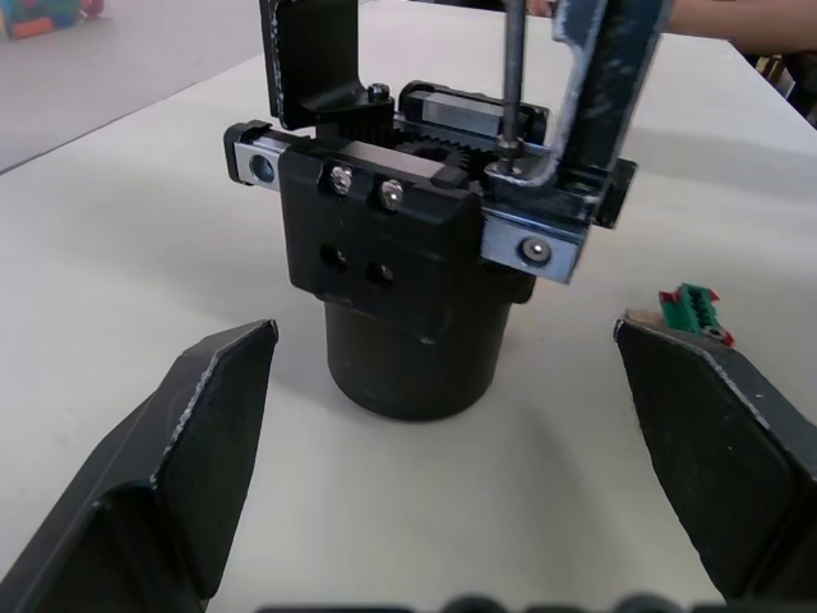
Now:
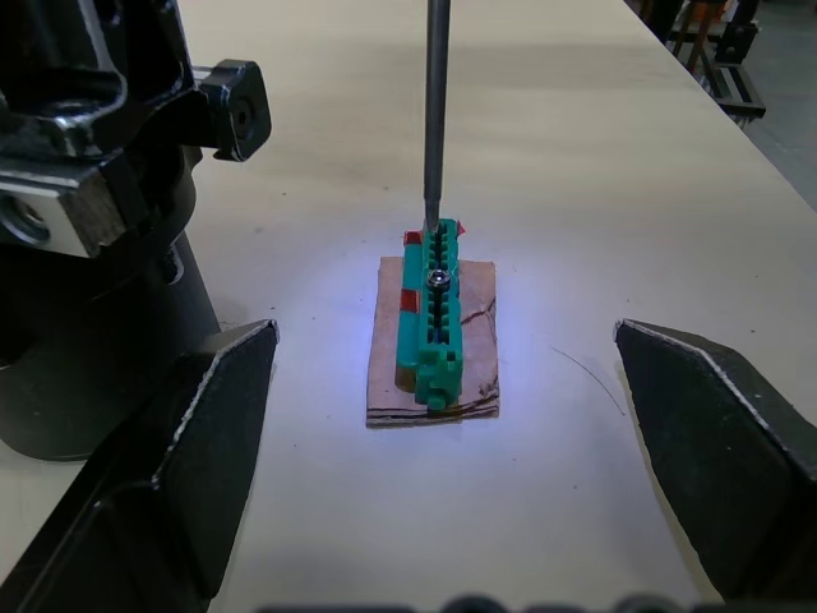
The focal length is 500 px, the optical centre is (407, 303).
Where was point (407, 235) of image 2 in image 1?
[662, 295]
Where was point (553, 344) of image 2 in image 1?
hidden
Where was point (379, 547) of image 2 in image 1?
[666, 529]
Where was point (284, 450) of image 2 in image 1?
[574, 445]
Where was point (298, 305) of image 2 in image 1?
[557, 336]
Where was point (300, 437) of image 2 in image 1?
[585, 438]
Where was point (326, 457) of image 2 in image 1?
[609, 457]
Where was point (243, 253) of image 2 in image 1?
hidden
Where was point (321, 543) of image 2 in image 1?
[620, 518]
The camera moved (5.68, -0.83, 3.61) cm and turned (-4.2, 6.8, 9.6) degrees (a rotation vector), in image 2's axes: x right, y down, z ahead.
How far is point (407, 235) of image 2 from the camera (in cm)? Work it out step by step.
Match in image 1: (662, 295)
Lens distortion: small
Without the rotation = (662, 295) rotated by (4.2, -6.8, -9.6) degrees = (585, 224)
Parallax in x = 585 − 407 = 178 px
Pixels from centre = 585 − 407 = 178 px
Depth = (focal length × move right − pixels from centre × move ahead) ÷ parallax = (500 × 5.68 − 178 × 3.61) ÷ 178 = (2840 − 642.58) ÷ 178 = 2197.42 ÷ 178 = 12.3 cm
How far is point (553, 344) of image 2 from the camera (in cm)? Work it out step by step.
Match in image 1: hidden, so can't triangulate
Depth by eye ≈ 11.6 cm
